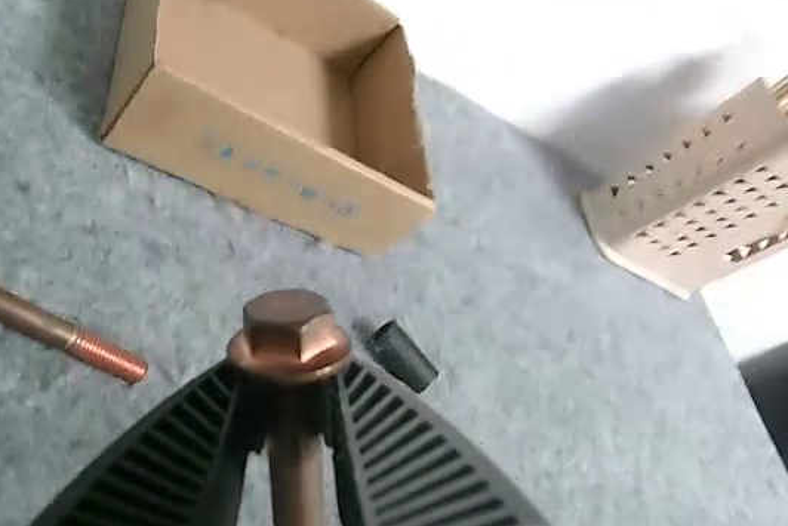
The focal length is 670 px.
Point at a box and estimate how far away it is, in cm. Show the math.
Position in the image: (262, 88)
Edges: (126, 8), (421, 139)
Apparent size = sqrt((421 - 126)**2 + (139 - 8)**2) = 323 px
Actual size ~ 16.3 cm
Depth = focal length * actual size / apparent size = 670 * 16.3 / 323 = 33.8 cm
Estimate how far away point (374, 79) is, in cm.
41.5
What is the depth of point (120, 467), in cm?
9.6
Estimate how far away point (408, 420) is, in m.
0.104
